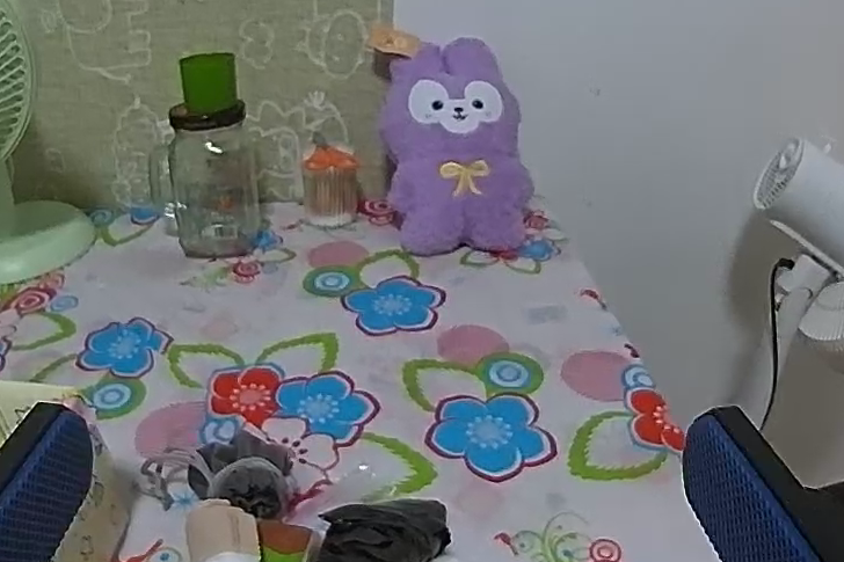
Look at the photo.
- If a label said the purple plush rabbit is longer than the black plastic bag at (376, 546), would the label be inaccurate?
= no
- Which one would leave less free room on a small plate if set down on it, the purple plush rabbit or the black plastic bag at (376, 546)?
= the purple plush rabbit
